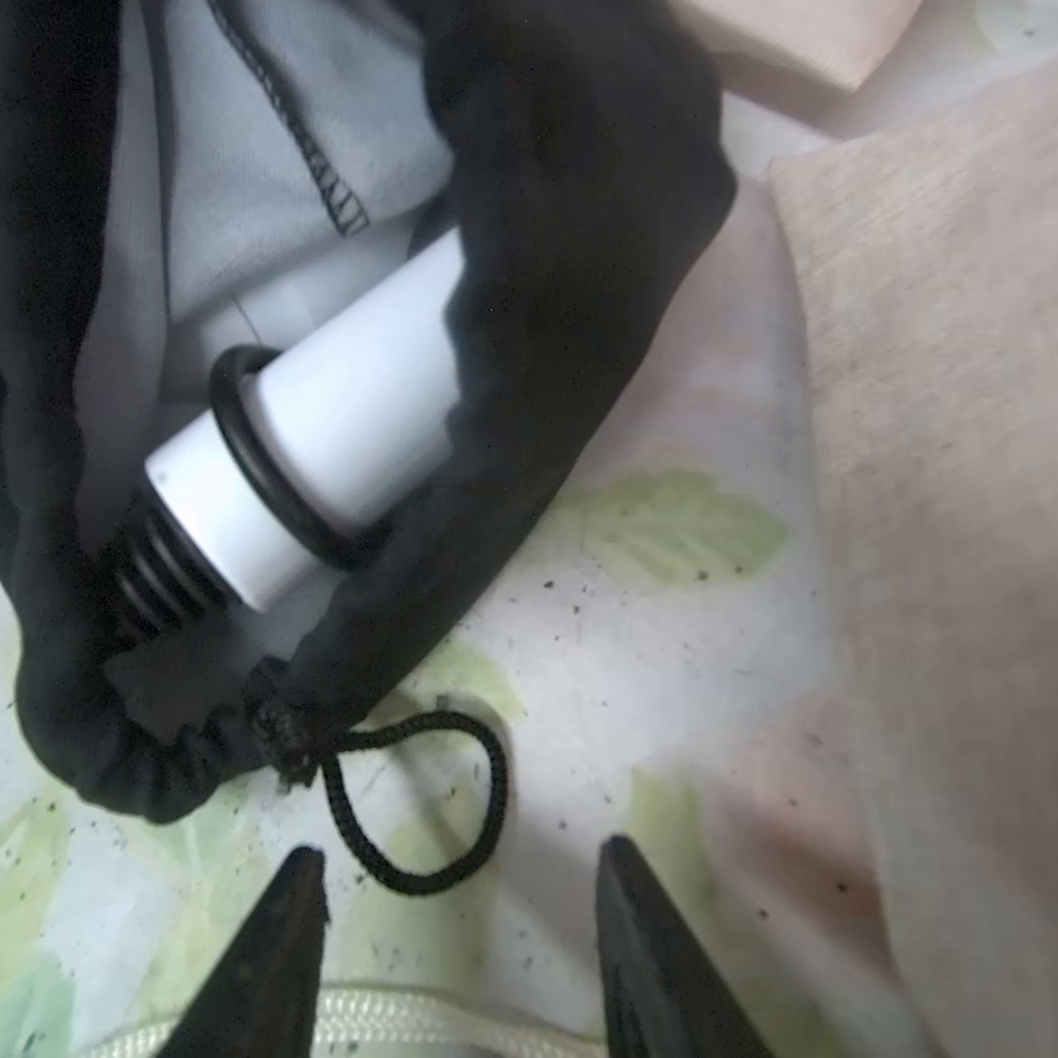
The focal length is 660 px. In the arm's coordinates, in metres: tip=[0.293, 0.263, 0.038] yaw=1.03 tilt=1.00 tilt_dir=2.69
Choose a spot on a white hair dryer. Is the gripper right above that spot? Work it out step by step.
White hair dryer: pixel (303, 453)
Going straight down, the gripper lands at: (476, 880)
Gap right in the image ≈ -0.023 m
Gap up in the image ≈ 0.056 m
Image right, in the arm's axes = (cos(yaw), sin(yaw)) = (cos(1.03), sin(1.03)) = (0.515, 0.857)
Image up, in the arm's axes = (-sin(yaw), cos(yaw)) = (-0.857, 0.515)
Move = gap right × image right + gap up × image up = -0.023 × (0.515, 0.857) + 0.056 × (-0.857, 0.515) = (-0.060, 0.009) m
Goal = tip + move = (0.293, 0.263) + (-0.060, 0.009) = (0.233, 0.272) m
Length of the move = √((-0.060)² + 0.009²) = 0.061 m
Lined up (within 0.02 m)? 0.061 ≥ 0.02, so no
